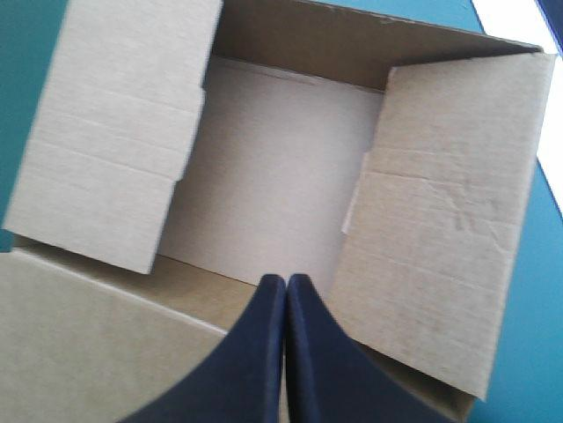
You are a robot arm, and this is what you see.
**Question:** Estimate the distance that separates pixel (x=318, y=233) and the open tray seen at (x=273, y=184). I need it in inches. Roughly is fine.
**Answer:** 2 inches.

**Question:** closest to cam between pixel (x=239, y=367) and pixel (x=284, y=285)?
**Answer:** Pixel (x=239, y=367).

